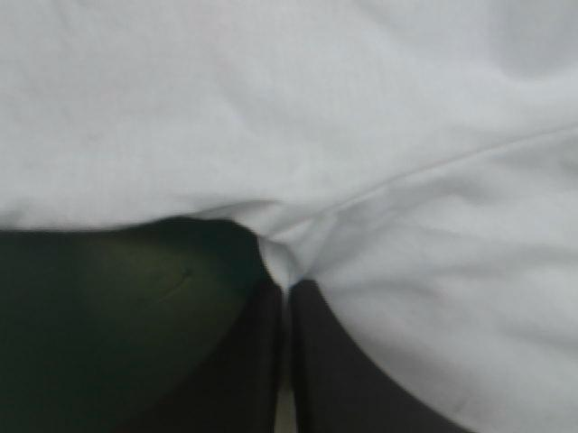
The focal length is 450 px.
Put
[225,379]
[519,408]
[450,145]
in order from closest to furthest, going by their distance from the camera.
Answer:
[225,379] < [450,145] < [519,408]

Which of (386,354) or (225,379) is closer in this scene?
(225,379)

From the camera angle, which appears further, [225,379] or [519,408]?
[519,408]

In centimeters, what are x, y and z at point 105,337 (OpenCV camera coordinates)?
(-4.2, 3.3, 10.5)

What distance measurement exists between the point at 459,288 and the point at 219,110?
7.3cm

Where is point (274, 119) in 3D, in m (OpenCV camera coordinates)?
(-0.002, -0.015, 0.091)

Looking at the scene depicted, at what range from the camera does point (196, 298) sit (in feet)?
0.35

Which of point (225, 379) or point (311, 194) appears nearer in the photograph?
point (225, 379)

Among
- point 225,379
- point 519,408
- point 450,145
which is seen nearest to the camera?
point 225,379

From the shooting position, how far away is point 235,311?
0.362 ft

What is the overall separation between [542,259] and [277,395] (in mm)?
72

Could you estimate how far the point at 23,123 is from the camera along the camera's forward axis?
8.9cm

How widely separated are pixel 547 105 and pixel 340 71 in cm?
4.4

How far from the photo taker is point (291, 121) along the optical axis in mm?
91

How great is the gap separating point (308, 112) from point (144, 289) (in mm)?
56

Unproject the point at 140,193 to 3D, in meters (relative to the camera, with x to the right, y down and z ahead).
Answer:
(-0.030, 0.000, 0.093)

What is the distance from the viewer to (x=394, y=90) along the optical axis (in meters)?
0.09

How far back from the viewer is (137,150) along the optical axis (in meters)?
0.09

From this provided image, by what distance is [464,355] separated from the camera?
11.9 cm

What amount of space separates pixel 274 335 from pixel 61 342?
0.05m

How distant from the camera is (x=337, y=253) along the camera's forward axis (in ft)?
0.36

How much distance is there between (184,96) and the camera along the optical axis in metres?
0.09
